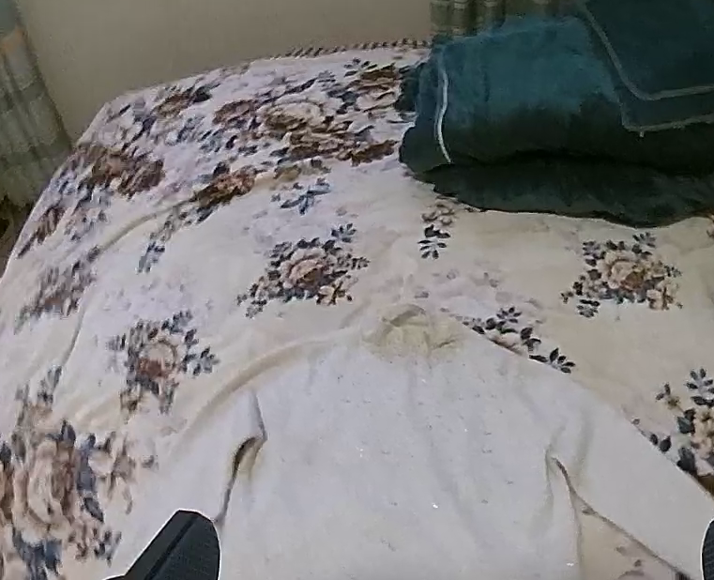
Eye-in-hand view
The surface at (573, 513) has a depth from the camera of 58.6 centimeters.
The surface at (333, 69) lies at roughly 144.7 centimeters from the camera.
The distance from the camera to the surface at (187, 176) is 119.0 centimeters.
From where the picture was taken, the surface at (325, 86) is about 138.4 centimeters away.
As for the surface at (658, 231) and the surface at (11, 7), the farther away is the surface at (11, 7).
